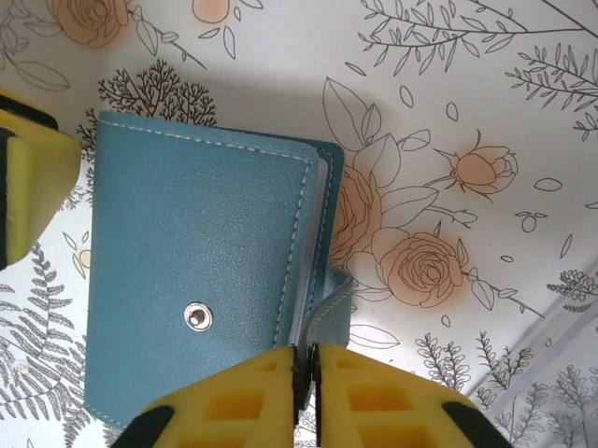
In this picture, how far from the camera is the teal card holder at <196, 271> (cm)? It's roughly 10.2 cm from the lens.
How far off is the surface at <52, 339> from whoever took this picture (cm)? Looks like 14.6 cm.
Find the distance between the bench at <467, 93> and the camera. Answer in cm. It's roughly 11.7 cm from the lens.
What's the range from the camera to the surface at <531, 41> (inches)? 4.4 in.
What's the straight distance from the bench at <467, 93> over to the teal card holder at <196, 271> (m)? They're about 0.101 m apart.
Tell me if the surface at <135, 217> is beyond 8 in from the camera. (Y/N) N.
